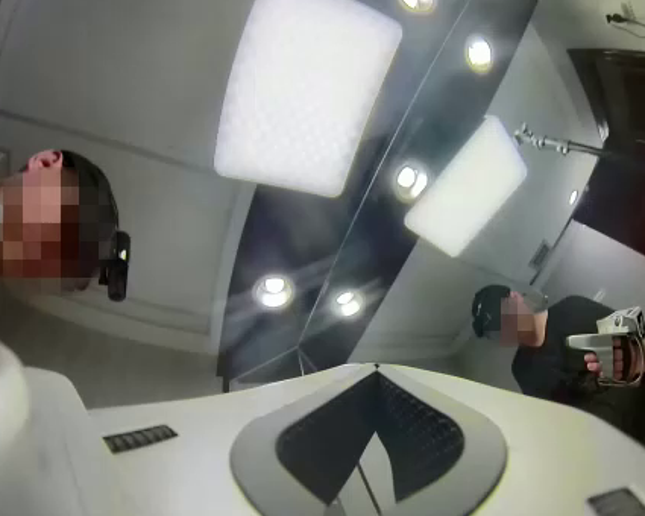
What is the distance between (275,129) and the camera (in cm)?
45.1

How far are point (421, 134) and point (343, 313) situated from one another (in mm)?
733

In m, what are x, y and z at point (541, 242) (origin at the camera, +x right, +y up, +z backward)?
(1.585, 0.108, -1.195)

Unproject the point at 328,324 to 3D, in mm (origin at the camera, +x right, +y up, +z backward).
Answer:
(20, -273, -942)

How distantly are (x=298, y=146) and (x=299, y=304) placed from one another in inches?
22.33

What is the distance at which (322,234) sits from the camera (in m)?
0.750

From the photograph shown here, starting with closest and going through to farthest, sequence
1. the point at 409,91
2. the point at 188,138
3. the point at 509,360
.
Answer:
the point at 409,91 → the point at 188,138 → the point at 509,360

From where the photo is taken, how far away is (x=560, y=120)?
0.748 metres

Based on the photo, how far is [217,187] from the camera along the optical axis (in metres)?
0.789

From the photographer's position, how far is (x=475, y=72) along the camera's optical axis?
52.7 cm

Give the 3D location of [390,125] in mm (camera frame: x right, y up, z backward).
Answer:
(188, 400, -600)

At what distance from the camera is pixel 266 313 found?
855mm

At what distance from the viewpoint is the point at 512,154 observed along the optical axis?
0.517 meters

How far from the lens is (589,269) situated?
83.8 cm

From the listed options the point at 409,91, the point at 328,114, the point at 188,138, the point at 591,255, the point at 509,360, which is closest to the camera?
the point at 328,114

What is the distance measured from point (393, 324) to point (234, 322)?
865 mm

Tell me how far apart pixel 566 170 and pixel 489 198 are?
3.874 feet

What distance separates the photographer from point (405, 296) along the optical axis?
1.183m

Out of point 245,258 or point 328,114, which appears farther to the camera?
point 245,258

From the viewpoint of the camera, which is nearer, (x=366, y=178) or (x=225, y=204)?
(x=366, y=178)

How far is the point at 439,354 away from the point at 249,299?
4.821ft

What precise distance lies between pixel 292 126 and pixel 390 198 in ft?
1.353

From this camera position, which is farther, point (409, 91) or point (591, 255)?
point (591, 255)
